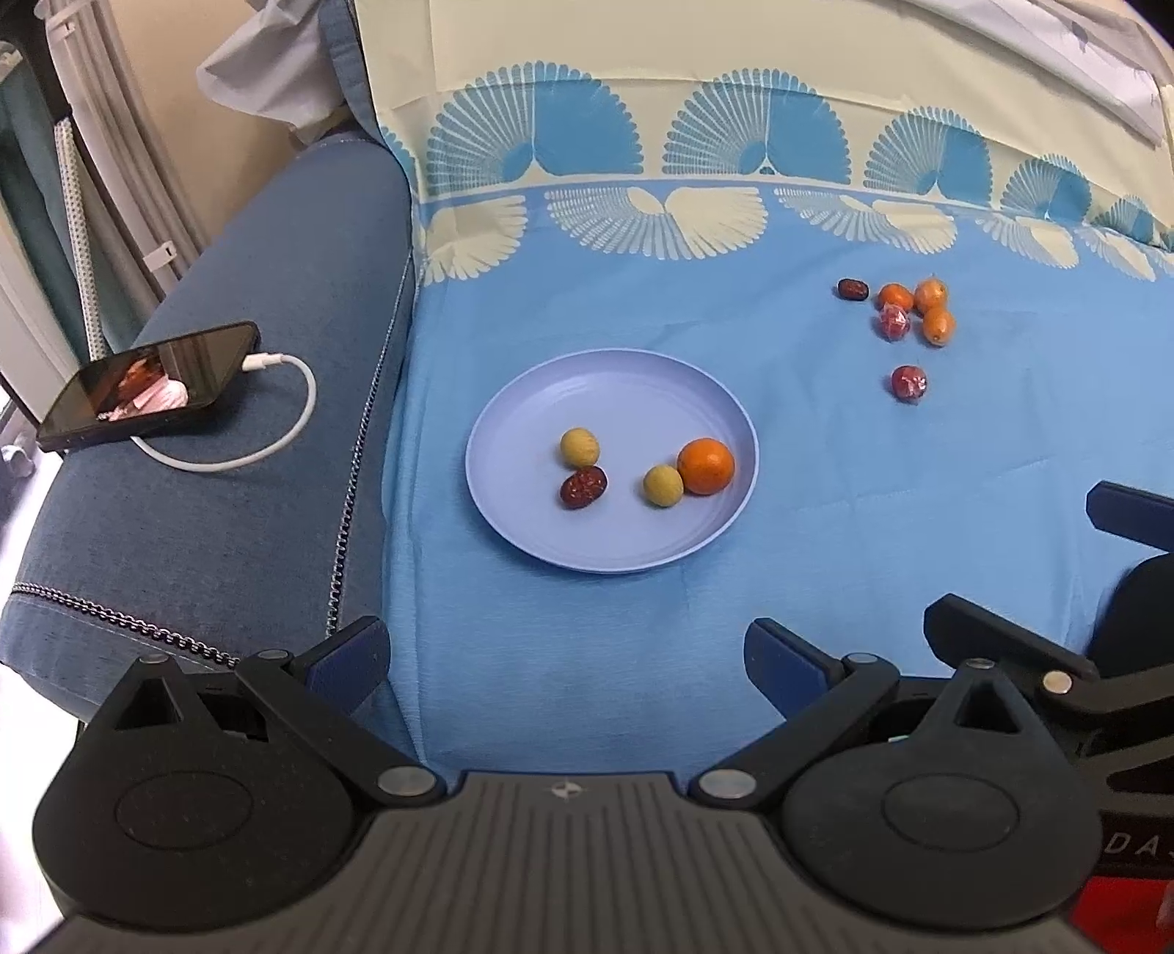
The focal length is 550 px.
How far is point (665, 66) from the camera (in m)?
0.514
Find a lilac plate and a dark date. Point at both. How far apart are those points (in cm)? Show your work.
Lilac plate: pixel (646, 402), depth ≈ 41.2 cm
Dark date: pixel (585, 485), depth ≈ 35.6 cm
Offset in the image plane ≈ 8.0 cm
Depth offset = 41.2 − 35.6 = 5.6 cm
Total distance = √(offset in the image plane² + depth offset²) = √(8.0² + 5.6²) = 9.8 cm
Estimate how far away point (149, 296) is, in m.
0.623
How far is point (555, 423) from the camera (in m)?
0.409
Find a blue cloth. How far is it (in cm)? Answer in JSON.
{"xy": [882, 505], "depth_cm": 34.3}
